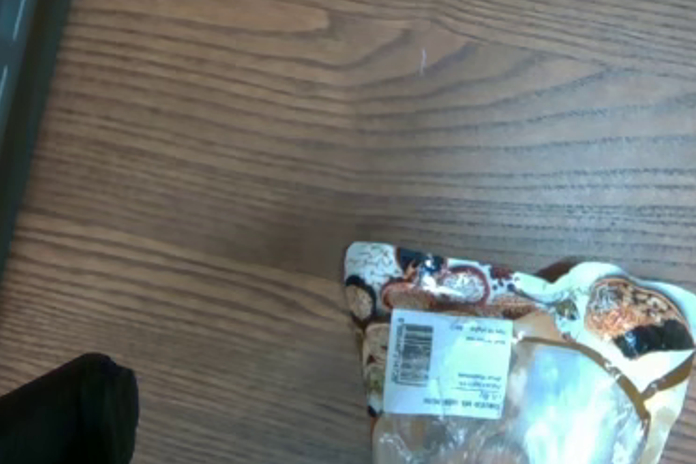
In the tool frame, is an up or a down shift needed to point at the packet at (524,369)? Go down.
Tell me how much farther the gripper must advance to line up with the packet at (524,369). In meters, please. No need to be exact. Something like 0.11 m.
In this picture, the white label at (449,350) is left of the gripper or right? The white label at (449,350)? right.
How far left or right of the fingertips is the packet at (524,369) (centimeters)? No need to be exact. It's 4 cm right.
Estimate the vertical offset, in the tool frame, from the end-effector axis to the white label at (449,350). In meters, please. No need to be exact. Move the gripper 0.10 m down.
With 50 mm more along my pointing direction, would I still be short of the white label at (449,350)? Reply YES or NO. YES.
